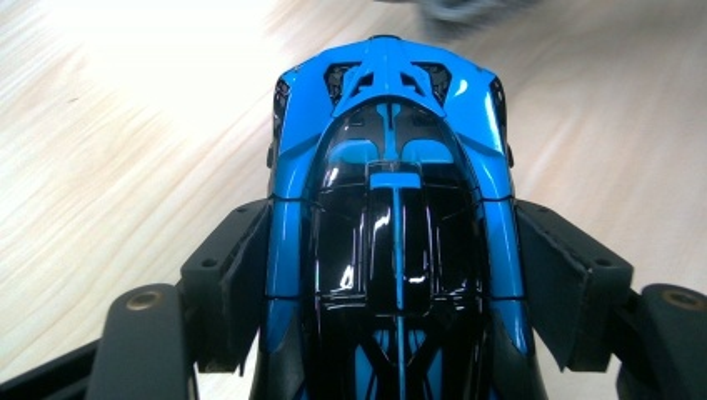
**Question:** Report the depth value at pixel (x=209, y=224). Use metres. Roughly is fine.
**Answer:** 0.18 metres

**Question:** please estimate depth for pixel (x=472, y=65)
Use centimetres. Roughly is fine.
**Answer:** 10 centimetres

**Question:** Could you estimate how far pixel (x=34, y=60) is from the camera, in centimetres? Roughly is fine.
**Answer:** 23 centimetres

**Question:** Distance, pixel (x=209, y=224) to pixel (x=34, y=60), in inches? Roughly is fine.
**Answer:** 7 inches

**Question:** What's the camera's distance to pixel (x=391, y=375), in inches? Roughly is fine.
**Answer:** 3 inches

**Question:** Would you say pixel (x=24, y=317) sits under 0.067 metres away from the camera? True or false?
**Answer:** False

